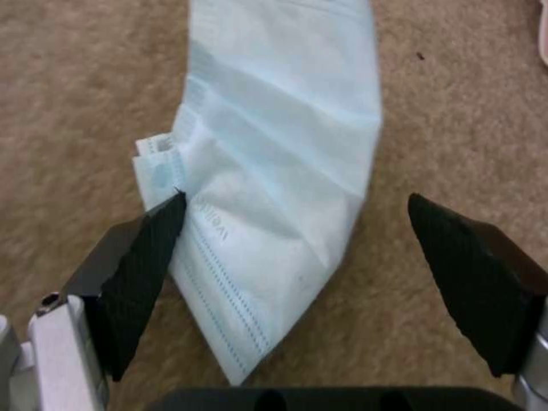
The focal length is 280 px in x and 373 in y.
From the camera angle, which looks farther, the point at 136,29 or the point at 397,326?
the point at 136,29

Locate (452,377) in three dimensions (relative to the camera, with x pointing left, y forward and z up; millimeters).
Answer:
(-71, 110, -53)

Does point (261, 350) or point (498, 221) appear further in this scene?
point (498, 221)

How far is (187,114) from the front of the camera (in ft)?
0.42

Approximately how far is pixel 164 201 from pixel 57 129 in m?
0.06

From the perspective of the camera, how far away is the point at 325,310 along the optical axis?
0.11 m

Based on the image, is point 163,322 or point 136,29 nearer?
point 163,322

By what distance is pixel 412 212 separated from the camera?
123 millimetres

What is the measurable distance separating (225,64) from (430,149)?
0.372ft

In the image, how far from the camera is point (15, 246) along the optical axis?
4.11 inches

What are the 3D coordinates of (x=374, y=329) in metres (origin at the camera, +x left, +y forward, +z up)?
(-0.040, 0.113, -0.039)

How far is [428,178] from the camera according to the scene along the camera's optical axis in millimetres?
144

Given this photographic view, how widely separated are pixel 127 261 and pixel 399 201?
0.12 meters

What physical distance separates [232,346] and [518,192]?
16.0 cm

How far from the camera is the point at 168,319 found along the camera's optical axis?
106 millimetres

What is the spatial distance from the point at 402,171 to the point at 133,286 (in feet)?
0.42

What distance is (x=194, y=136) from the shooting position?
0.12 m

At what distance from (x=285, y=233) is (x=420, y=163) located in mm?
85

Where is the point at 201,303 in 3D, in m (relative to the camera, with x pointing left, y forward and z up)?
(0.028, 0.105, -0.029)

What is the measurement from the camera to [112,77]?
137mm

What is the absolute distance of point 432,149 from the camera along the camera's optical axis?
0.498 feet
